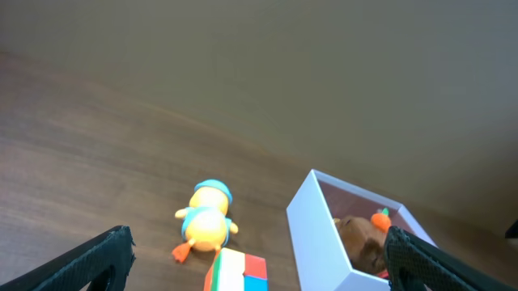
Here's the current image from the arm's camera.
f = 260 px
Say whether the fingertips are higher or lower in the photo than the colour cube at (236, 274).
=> higher
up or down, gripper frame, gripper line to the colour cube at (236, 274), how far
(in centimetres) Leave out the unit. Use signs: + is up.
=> -14.7
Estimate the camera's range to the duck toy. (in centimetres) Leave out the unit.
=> 29.8
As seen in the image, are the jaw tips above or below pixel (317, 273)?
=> above
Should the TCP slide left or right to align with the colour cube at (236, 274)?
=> left
